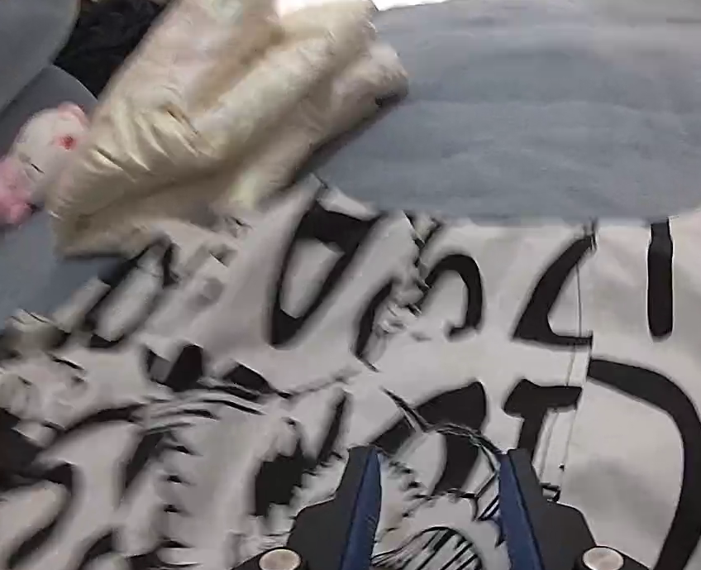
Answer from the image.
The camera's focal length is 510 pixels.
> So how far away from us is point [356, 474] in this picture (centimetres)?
The depth is 10.5 cm.
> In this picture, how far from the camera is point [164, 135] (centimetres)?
The camera is 42.1 cm from point [164, 135].
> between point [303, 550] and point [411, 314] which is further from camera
I'd go with point [411, 314].
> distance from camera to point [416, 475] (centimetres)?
It's roughly 19.5 cm from the lens.
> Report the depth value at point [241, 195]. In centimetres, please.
45.2 cm, roughly.
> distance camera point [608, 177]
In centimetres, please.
39.3 cm, roughly.
